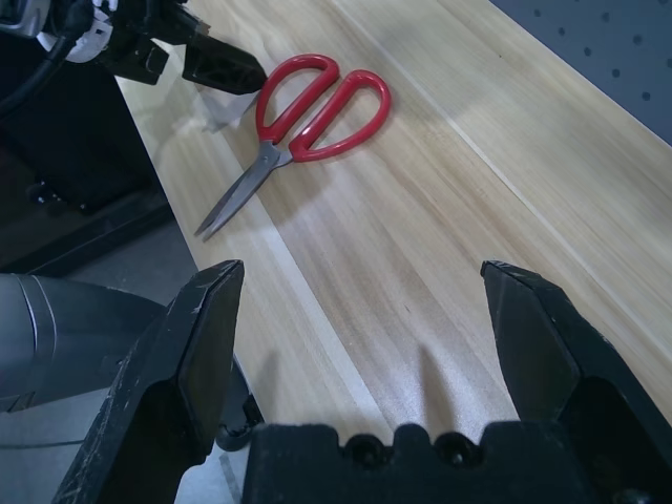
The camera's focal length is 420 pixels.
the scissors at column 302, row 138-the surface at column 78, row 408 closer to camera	the scissors at column 302, row 138
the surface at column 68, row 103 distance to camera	765 millimeters
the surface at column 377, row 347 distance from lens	211 millimeters
